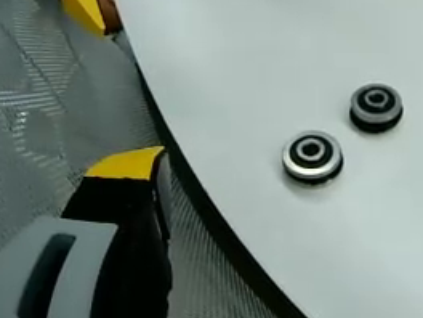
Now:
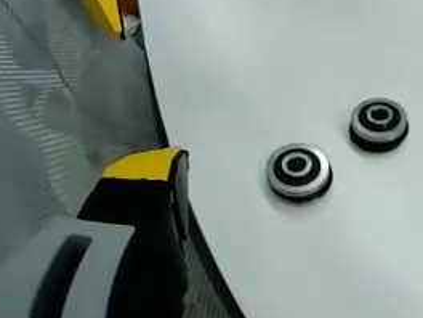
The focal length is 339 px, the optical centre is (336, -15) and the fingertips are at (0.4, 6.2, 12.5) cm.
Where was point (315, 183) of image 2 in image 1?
[328, 166]
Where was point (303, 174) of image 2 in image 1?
[317, 158]
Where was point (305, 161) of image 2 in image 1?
[318, 146]
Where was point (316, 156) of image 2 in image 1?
[328, 141]
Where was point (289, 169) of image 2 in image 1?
[304, 154]
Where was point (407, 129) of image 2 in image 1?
[402, 109]
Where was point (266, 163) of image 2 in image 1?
[282, 149]
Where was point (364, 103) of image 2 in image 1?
[362, 89]
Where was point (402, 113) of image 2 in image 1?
[396, 95]
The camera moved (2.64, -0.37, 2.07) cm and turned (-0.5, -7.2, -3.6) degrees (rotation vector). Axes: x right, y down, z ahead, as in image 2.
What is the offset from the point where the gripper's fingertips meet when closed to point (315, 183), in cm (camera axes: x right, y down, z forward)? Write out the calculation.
In image 1: (328, 166)
Lens distortion: large, but it mostly cancels out here
With the camera's turn undone = (328, 166) rotated by (0.5, 7.2, 3.6) degrees = (359, 163)
Shift in x = 359 − 315 = 44 px
Pixels from centre = 359 − 336 = 23 px
Depth = (focal length × move right − pixels from centre × move ahead) ÷ shift = (339 × 2.64 − 23 × 2.07) ÷ 44 = (894.96 − 47.61) ÷ 44 = 847.35 ÷ 44 = 19.3 cm
Right of the camera ≈ -1.4 cm
Down from the camera ≈ 12.9 cm
Offset = (right, down, depth) − fingertips = (-1.4, 12.9, 19.3) − (0.4, 6.2, 12.5) = (-1.8, 6.7, 6.8) cm
Between the fingers? no
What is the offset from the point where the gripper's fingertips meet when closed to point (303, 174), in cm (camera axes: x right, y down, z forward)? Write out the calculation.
In image 1: (317, 158)
Lens distortion: large, but it mostly cancels out here
With the camera's turn undone = (317, 158) rotated by (0.5, 7.2, 3.6) degrees = (349, 154)
Shift in x = 349 − 303 = 46 px
Pixels from centre = 349 − 336 = 13 px
Depth = (focal length × move right − pixels from centre × move ahead) ÷ shift = (339 × 2.64 − 13 × 2.07) ÷ 46 = (894.96 − 26.91) ÷ 46 = 868.05 ÷ 46 = 18.9 cm
Right of the camera ≈ -2.1 cm
Down from the camera ≈ 11.9 cm
Offset = (right, down, depth) − fingertips = (-2.1, 11.9, 18.9) − (0.4, 6.2, 12.5) = (-2.5, 5.7, 6.4) cm
Between the fingers? no
